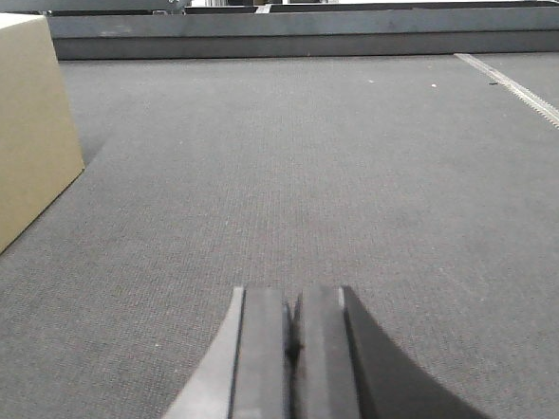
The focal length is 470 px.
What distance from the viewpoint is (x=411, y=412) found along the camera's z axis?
0.068m

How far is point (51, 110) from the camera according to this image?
1.434ft

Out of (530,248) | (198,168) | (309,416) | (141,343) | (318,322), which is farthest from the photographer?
(198,168)

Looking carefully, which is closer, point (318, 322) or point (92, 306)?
point (318, 322)

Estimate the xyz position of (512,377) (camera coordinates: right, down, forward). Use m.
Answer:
(0.127, 0.092, 0.260)

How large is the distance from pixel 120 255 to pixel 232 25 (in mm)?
649

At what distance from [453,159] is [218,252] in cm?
27.9

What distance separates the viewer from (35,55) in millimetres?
409

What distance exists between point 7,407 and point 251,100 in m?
0.521

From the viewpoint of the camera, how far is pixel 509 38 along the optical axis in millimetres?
892

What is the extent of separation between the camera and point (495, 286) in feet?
1.065

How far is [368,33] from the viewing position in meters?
0.891

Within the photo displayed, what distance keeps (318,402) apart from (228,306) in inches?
9.51

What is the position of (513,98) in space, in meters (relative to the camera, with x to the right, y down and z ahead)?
(0.332, -0.158, 0.659)

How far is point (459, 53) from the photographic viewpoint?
90.7cm

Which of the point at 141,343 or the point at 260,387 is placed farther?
the point at 141,343

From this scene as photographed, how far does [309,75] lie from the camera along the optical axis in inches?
31.72

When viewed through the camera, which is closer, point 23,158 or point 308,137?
point 23,158

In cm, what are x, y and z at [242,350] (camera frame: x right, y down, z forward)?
(-0.7, 2.7, 9.0)

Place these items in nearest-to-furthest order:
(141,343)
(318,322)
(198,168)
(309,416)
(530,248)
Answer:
1. (309,416)
2. (318,322)
3. (141,343)
4. (530,248)
5. (198,168)

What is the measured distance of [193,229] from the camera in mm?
394

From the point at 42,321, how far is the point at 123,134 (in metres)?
0.326

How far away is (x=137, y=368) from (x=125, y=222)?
166 millimetres
